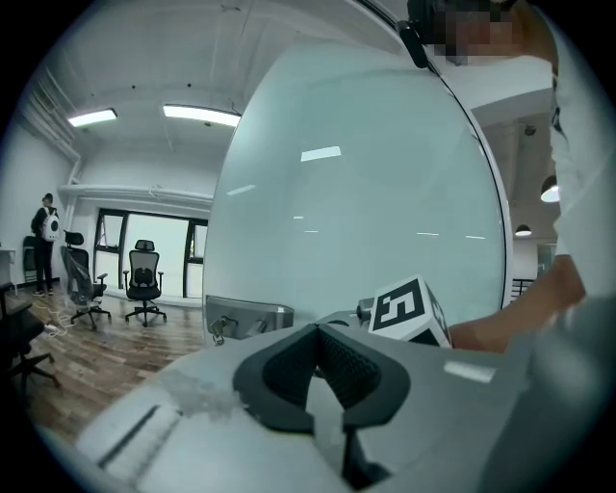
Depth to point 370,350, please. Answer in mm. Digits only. 63
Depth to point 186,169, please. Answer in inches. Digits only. 84.3
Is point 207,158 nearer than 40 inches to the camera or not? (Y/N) N
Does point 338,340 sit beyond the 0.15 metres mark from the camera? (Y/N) N
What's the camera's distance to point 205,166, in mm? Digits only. 2336
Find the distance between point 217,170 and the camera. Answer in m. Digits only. 2.462
